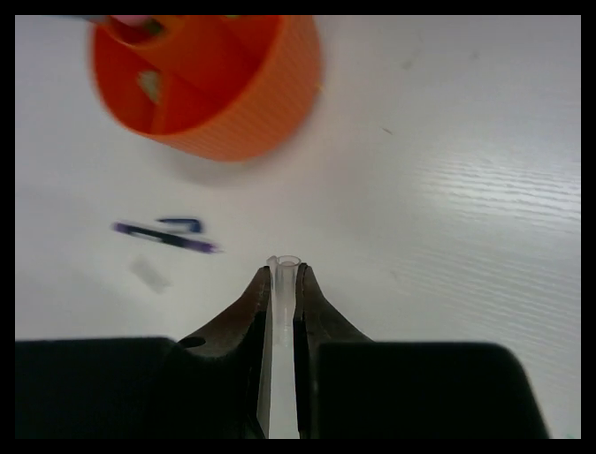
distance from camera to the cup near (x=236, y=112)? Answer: 8.1 inches
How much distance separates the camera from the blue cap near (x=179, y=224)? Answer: 12.4 inches
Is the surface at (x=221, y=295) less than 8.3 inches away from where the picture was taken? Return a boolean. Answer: false
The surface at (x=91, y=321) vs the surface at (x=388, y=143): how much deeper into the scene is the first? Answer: 3.6 inches
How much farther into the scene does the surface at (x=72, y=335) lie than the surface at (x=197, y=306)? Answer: 2.0 inches
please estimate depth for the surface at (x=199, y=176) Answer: 12.3 inches
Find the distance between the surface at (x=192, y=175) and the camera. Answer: 12.4 inches
